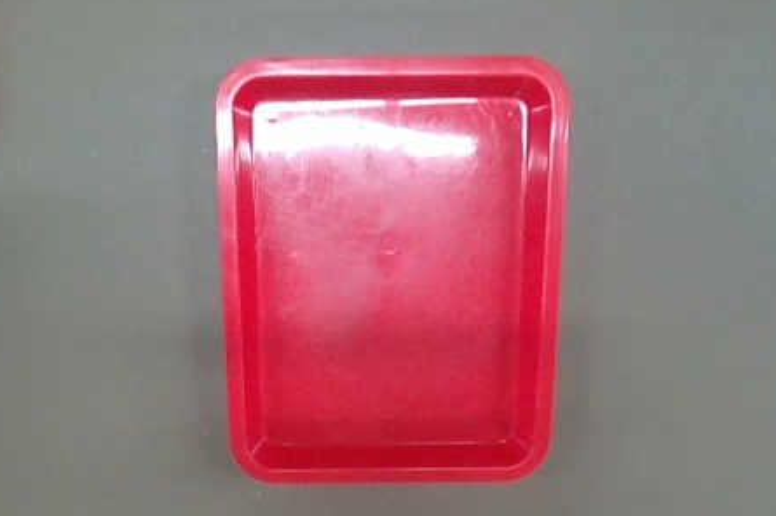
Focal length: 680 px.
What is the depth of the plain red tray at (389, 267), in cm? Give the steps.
True size ≈ 32.9 cm
Edge pixels: (391, 57), (395, 481)
Size in pixels = sqrt((395 - 391)^2 + (481 - 57)^2) = 424 px
Depth = focal length * true size / size in pixels = 680 * 32.9 / 424 = 52.8 cm
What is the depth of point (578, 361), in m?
0.57
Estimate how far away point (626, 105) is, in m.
0.53
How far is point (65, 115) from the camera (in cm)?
53.2
